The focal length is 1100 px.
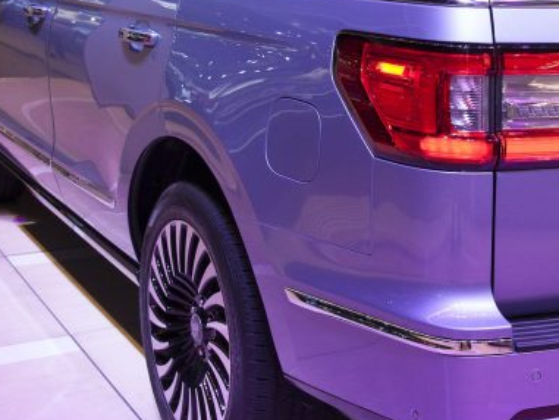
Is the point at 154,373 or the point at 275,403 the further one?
the point at 154,373

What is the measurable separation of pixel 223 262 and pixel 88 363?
128cm

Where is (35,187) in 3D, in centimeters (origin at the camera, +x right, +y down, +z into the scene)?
(-96, -9, 445)

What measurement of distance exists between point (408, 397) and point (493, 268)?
30 centimetres

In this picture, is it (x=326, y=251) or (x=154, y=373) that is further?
(x=154, y=373)

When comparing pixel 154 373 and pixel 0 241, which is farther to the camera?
pixel 0 241

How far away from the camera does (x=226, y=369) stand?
274 centimetres

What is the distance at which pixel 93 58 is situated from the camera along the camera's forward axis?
3452mm

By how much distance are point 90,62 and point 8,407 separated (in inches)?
42.3

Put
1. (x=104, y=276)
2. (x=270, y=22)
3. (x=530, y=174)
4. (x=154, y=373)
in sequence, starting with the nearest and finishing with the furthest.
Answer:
(x=530, y=174) → (x=270, y=22) → (x=154, y=373) → (x=104, y=276)

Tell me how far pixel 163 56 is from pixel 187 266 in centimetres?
55

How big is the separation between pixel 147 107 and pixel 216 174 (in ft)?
1.54

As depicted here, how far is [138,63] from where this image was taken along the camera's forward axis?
3071mm

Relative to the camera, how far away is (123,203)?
3.32 m

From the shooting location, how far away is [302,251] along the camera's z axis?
2.30 m

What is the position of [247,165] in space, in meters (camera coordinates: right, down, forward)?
(-0.07, -0.10, 2.47)

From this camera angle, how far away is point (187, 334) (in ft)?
9.94

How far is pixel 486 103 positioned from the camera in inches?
77.0

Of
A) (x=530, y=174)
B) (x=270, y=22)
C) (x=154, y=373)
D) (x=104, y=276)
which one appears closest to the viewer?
(x=530, y=174)

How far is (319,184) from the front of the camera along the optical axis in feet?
7.30

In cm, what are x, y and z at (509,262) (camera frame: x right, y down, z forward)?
(42, 10, 201)

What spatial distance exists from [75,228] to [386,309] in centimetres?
212

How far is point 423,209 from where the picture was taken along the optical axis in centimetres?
200
